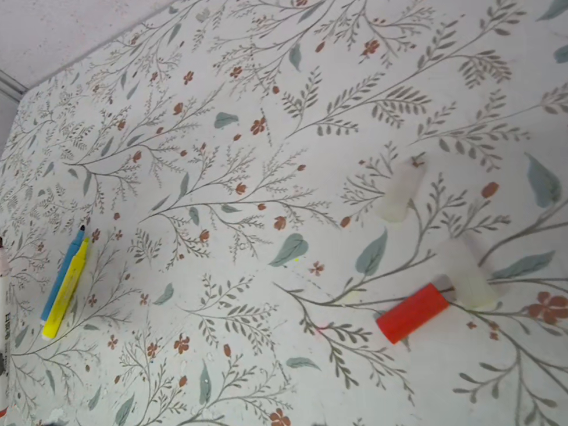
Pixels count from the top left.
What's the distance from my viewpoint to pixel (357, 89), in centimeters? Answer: approximately 34.2 centimeters
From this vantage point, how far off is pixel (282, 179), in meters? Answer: approximately 0.344 meters
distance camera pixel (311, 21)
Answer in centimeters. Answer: approximately 39.4 centimeters
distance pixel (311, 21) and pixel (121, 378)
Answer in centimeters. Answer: approximately 36.8 centimeters
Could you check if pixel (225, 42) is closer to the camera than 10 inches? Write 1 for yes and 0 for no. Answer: 0
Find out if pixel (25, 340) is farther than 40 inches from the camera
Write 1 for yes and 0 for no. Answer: 0
